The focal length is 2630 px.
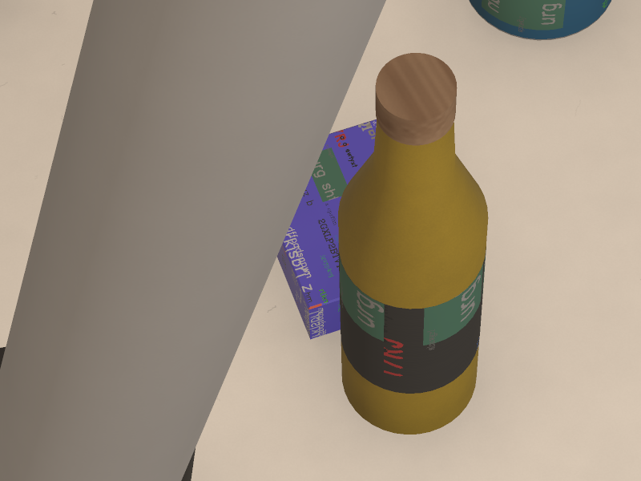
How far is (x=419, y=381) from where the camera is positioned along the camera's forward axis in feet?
3.637

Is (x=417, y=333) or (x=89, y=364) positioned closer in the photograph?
(x=89, y=364)

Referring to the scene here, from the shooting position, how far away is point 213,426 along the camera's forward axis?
1157mm

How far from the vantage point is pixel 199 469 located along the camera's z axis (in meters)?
1.146

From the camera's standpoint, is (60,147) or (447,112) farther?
(447,112)

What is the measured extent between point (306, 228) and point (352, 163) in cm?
4.0

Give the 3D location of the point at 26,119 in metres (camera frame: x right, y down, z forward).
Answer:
(-0.139, -0.057, 1.239)

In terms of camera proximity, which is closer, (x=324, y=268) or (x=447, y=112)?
(x=447, y=112)

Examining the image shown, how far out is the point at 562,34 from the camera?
4.098 feet

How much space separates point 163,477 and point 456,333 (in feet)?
0.701

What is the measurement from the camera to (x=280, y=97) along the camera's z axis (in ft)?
2.221

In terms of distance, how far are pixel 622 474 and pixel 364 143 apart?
19.1 centimetres

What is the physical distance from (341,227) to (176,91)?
36.9 cm

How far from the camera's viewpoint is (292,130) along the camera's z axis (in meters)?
0.699

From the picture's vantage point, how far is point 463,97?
1241 mm

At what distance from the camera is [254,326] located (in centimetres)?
118.1

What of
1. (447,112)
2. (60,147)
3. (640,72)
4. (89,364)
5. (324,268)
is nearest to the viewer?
(60,147)

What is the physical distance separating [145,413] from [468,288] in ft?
0.810

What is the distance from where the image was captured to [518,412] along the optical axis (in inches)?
45.57

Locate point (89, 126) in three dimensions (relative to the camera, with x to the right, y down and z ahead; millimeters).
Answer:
(-64, -31, 723)

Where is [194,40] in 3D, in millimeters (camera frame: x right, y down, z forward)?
(-32, -50, 658)

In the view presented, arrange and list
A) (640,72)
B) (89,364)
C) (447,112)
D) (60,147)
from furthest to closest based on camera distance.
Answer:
(640,72) > (447,112) > (89,364) > (60,147)

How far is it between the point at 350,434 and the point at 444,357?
0.254 feet
